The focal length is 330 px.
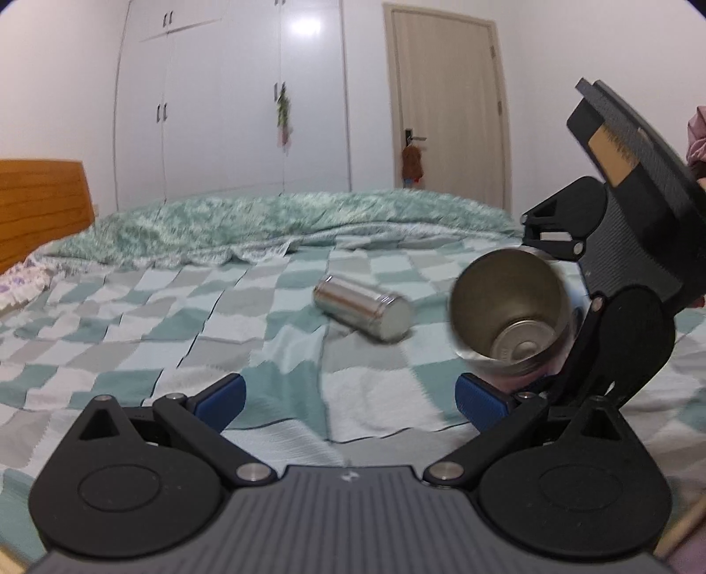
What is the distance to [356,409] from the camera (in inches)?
10.59

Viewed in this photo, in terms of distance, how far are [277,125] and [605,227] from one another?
7.127 feet

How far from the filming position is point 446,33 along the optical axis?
1802mm

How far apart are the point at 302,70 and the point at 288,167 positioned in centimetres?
69.8

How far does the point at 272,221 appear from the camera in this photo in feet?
3.295

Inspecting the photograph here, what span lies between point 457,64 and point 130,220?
2.315 metres

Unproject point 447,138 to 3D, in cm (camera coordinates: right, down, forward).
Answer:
(66.7, -110.4, 206.7)

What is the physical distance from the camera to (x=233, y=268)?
803mm

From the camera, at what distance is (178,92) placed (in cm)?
173.6

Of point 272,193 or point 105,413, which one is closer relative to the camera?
point 105,413

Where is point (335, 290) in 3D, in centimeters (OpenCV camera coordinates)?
(-2.4, -0.7, 46.7)

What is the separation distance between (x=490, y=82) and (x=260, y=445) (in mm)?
2679

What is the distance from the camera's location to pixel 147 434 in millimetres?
81

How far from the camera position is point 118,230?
97.2 centimetres

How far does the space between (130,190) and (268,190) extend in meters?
1.057

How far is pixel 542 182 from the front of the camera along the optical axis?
6.227 feet

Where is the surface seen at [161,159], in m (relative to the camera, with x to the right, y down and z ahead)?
(-1.322, -0.946, 1.869)

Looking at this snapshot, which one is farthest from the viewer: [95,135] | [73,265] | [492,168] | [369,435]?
[492,168]

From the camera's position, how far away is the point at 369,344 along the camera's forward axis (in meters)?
0.398

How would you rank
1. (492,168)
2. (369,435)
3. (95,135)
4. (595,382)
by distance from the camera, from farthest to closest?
1. (492,168)
2. (95,135)
3. (369,435)
4. (595,382)

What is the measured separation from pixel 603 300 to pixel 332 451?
18.9 centimetres

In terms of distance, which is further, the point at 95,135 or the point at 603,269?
the point at 95,135

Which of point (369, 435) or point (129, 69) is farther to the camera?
point (129, 69)
